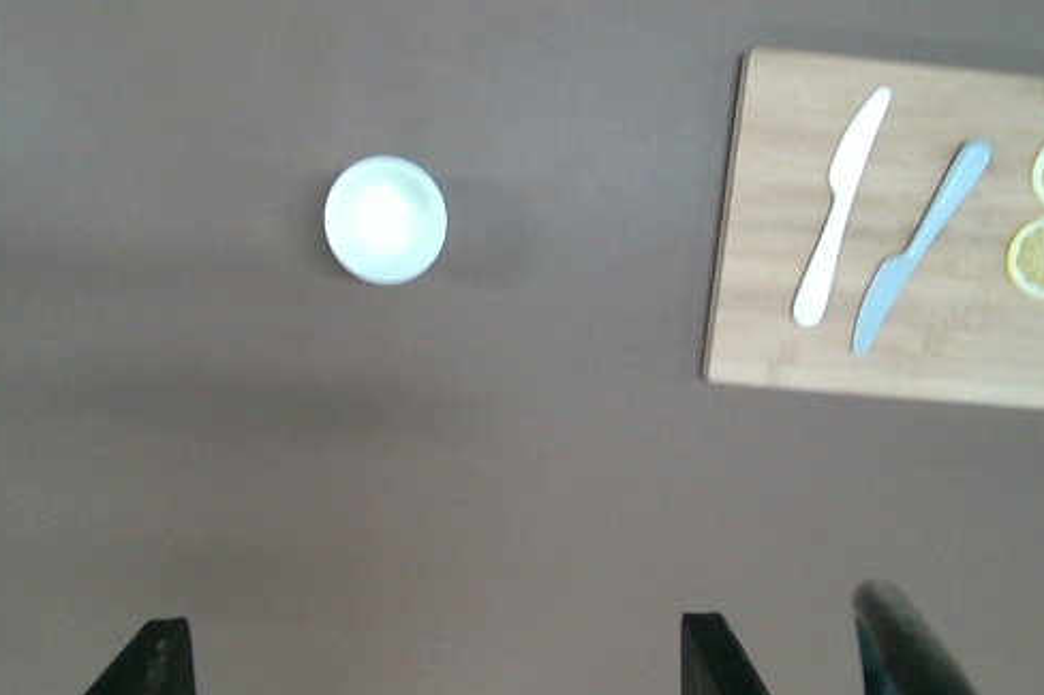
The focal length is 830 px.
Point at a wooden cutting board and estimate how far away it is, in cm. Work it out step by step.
Location: (963, 334)
Opposite edges: (925, 399), (959, 69)
Apparent size = sqrt((959 - 925)**2 + (399 - 69)**2) = 332 px
True size ~ 23.9 cm
Distance = focal length * true size / apparent size = 830 * 23.9 / 332 = 59.8 cm
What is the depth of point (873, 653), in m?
0.127
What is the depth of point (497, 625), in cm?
64.6
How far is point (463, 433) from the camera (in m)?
0.623
